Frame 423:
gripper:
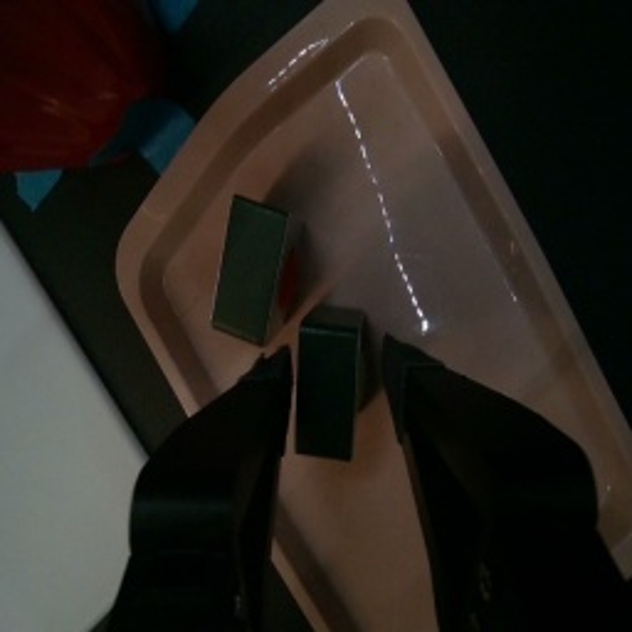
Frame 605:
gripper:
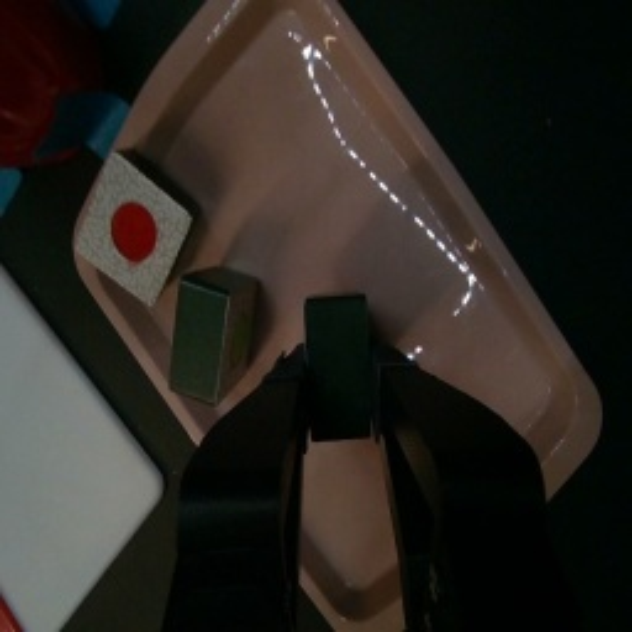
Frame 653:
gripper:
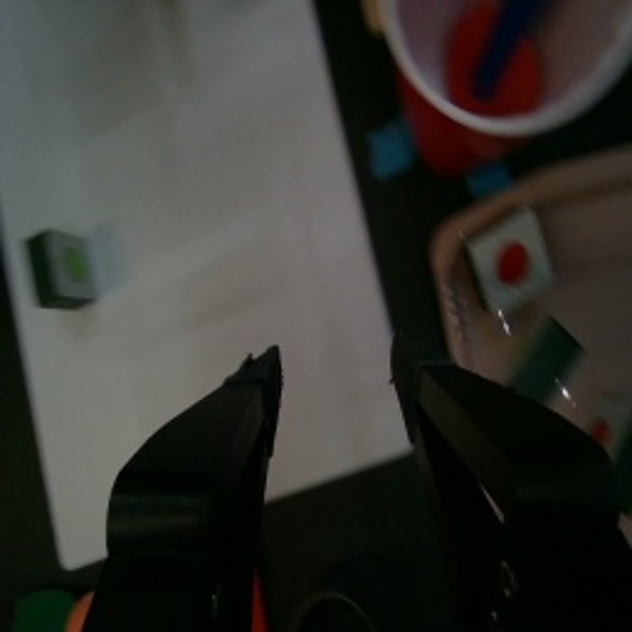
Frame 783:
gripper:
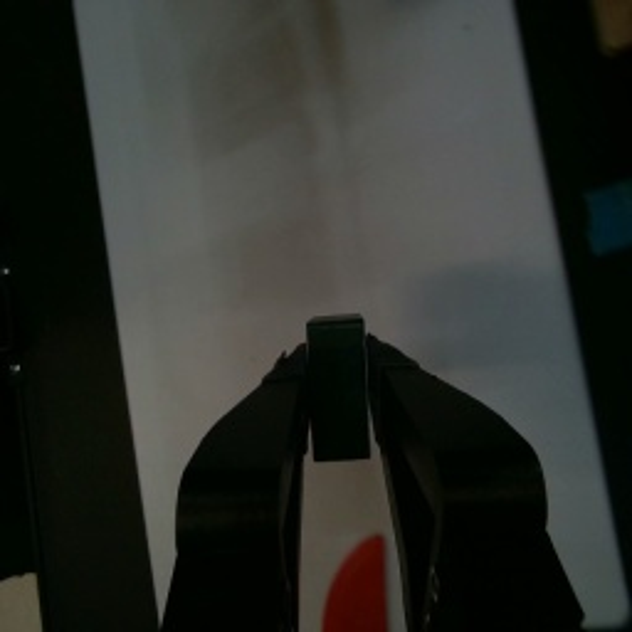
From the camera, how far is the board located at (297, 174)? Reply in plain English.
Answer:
The board located at (297, 174) sits 23.4 cm from the camera.
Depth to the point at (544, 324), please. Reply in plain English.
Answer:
The distance between the lens and the point at (544, 324) is 19.5 cm.
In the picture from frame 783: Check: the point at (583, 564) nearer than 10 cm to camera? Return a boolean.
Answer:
false
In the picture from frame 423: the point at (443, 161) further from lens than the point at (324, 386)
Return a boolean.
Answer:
true
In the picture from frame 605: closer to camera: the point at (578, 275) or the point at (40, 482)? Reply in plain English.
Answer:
Weighing the point at (578, 275) against the point at (40, 482) for camera distance, the nearer is the point at (578, 275).
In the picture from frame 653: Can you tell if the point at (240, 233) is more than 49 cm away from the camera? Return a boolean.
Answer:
false
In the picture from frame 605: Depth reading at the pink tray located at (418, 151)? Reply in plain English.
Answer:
Along the camera's viewing axis, the pink tray located at (418, 151) is 15.7 cm out.
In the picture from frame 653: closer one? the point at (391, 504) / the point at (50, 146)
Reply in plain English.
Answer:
The point at (391, 504) and the point at (50, 146) differ in depth, and the closer of them is the point at (391, 504).
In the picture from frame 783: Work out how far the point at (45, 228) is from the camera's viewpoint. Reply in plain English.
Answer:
The camera sees the point at (45, 228) at a depth of 29.2 cm.
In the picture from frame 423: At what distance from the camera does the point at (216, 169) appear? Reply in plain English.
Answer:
Relative to the camera, the point at (216, 169) sits at a depth of 16.1 cm.
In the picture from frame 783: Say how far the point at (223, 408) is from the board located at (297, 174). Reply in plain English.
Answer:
The vector from the point at (223, 408) to the board located at (297, 174) has a length of 12.0 cm.
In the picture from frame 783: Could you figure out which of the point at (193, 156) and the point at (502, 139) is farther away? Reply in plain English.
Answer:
Of the point at (193, 156) and the point at (502, 139), the one with the larger depth is the point at (193, 156).
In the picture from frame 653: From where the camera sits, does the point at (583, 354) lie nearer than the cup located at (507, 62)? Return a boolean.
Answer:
false
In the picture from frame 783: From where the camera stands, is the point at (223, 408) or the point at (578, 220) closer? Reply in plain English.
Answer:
Depth-wise, of the point at (223, 408) and the point at (578, 220), the nearer is the point at (578, 220).
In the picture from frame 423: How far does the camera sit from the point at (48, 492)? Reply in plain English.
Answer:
The z-distance from the camera to the point at (48, 492) is 19.2 cm.
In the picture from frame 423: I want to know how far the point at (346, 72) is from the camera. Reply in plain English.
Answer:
From where the picture was taken, the point at (346, 72) is about 15.8 cm away.
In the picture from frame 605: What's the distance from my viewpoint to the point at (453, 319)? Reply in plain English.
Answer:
Seen from the camera, the point at (453, 319) lies at a depth of 17.2 cm.
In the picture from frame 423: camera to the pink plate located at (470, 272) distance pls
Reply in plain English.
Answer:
Looking through the camera, the pink plate located at (470, 272) is about 16.1 cm away.
